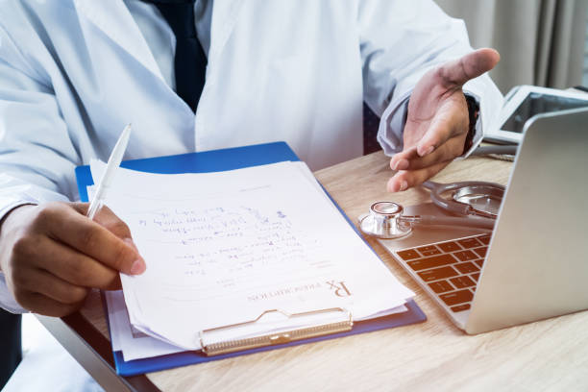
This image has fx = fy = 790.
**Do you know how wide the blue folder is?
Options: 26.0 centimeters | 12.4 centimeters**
26.0 centimeters

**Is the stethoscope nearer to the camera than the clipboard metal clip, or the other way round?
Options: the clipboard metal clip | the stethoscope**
the clipboard metal clip

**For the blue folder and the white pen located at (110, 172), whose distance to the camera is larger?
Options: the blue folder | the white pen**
the blue folder

